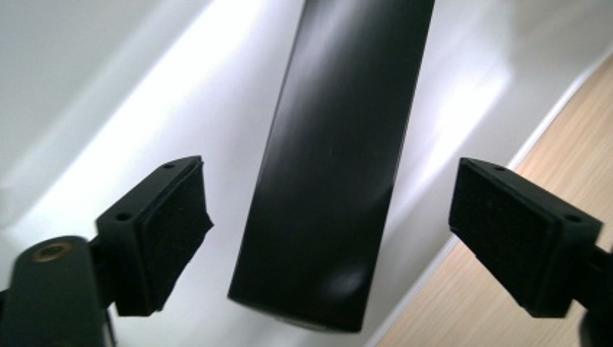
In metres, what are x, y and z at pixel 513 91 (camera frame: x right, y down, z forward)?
(0.112, -0.044, 0.168)

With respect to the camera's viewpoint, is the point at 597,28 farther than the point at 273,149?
Yes

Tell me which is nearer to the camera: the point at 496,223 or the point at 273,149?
the point at 496,223

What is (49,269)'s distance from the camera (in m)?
0.060

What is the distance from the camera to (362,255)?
0.108 meters

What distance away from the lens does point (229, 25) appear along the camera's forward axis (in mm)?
178

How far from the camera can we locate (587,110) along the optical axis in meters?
0.166

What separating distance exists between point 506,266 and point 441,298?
3.63 inches

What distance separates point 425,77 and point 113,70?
174 millimetres

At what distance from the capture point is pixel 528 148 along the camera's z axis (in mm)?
165

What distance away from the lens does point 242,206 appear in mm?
169

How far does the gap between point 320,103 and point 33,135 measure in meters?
0.162

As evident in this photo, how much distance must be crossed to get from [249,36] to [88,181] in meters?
0.120

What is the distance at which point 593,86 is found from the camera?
167mm

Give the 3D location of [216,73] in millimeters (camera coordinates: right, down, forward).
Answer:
(-51, -57, 176)

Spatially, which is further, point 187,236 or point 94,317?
point 187,236

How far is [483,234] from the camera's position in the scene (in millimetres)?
88

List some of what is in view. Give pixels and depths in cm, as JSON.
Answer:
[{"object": "white tray", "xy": [109, 93], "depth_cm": 17.6}]
